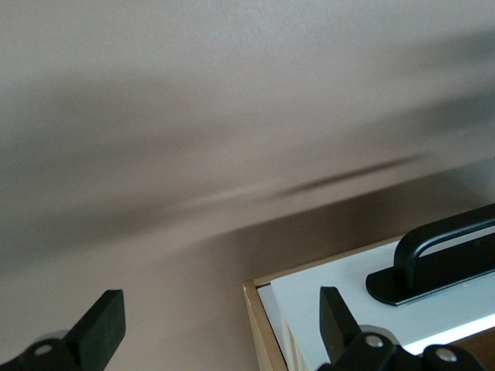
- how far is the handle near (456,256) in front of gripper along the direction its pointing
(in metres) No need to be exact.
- 0.05 meters
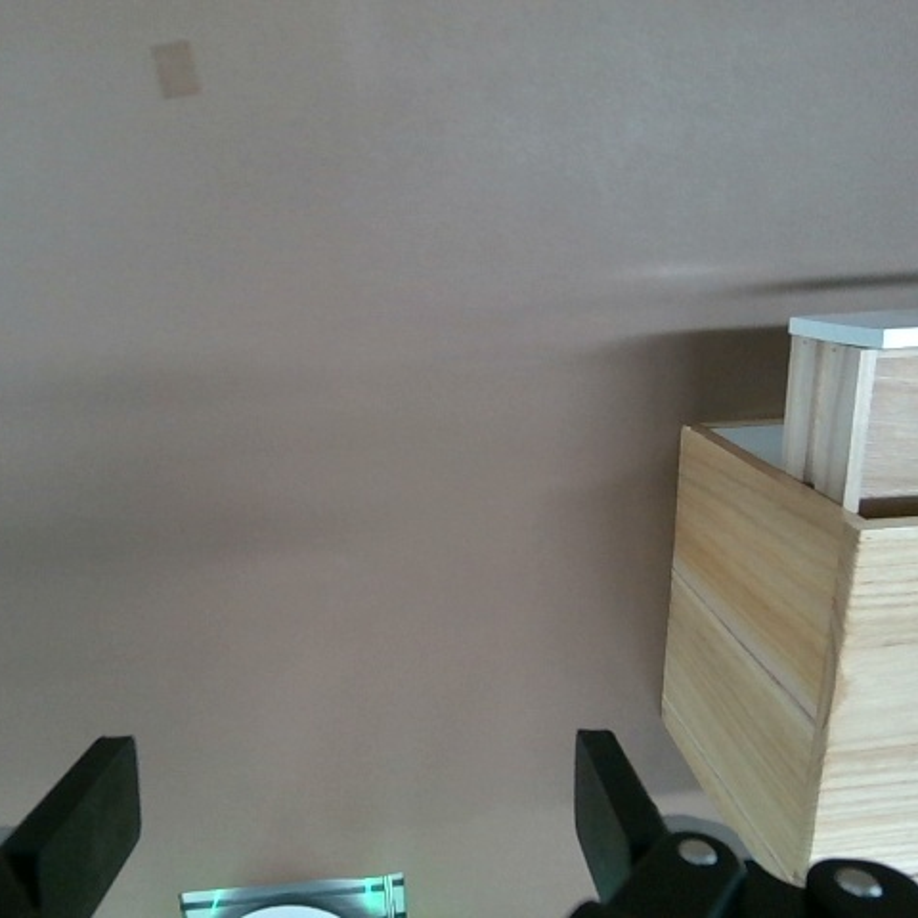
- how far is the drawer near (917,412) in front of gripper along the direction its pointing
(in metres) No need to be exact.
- 0.26 meters
